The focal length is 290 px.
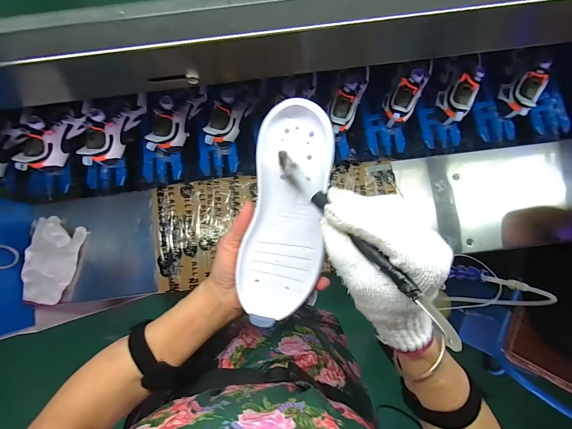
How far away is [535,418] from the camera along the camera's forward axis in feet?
4.756

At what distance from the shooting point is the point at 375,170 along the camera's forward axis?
2.175 ft

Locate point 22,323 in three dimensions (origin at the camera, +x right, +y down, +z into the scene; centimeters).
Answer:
(-56.6, 23.5, 61.3)

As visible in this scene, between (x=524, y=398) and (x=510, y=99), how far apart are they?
162.3 centimetres

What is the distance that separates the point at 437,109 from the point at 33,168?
97.0cm

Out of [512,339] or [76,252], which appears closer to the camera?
[76,252]

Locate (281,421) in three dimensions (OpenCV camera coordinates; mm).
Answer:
(-4, 161, 222)

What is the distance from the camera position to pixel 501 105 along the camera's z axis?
70.8 centimetres

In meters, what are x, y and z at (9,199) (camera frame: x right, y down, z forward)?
(-0.632, -0.034, 0.652)

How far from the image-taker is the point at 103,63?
0.647m

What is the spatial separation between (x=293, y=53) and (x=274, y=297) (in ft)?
1.915

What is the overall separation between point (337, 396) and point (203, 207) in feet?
1.517

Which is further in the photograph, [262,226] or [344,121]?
[344,121]

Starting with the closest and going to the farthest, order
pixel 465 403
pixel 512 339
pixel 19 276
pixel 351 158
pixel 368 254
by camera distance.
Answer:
pixel 368 254 < pixel 465 403 < pixel 19 276 < pixel 512 339 < pixel 351 158

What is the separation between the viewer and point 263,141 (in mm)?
278

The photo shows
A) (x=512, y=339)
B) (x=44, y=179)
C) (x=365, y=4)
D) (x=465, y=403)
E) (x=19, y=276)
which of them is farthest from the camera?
(x=512, y=339)

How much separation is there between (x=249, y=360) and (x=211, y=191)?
0.394 metres

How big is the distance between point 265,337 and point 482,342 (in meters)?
0.871

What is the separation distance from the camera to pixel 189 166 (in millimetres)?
1006

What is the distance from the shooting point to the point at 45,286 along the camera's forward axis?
61.4 cm

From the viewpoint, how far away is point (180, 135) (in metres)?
0.670

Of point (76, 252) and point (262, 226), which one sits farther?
point (76, 252)

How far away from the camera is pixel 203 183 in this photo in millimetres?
663
